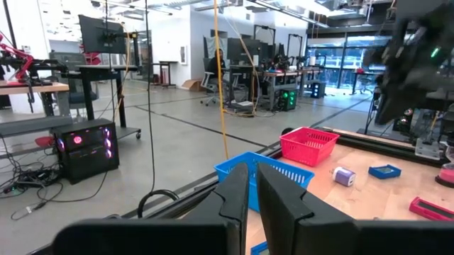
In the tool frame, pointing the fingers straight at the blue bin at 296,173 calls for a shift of 0.119 meters to the right and 0.173 meters down.
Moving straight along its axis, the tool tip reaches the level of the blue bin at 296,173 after 0.288 meters.
